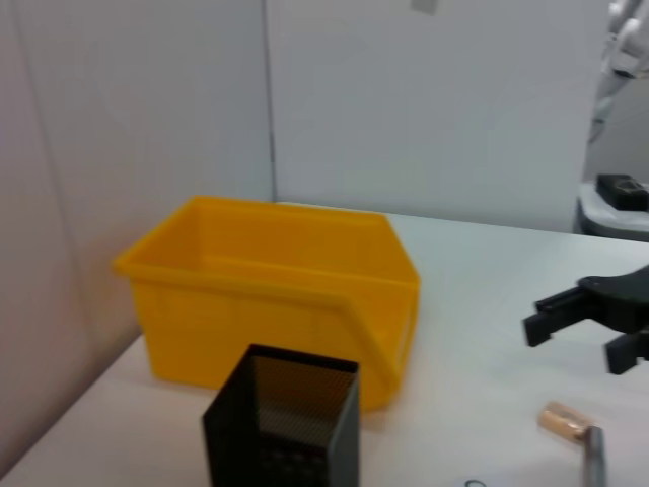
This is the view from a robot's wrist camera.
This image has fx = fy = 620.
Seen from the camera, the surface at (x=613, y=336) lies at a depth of 57.6 centimeters.
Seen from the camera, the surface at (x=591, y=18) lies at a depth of 68.2 centimeters.
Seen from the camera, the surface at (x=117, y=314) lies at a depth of 56.7 centimeters.
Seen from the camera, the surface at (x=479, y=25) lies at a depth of 71.4 centimeters.
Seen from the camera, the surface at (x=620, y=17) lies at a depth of 178.7 centimeters.
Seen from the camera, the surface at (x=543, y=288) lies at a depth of 65.2 centimeters.
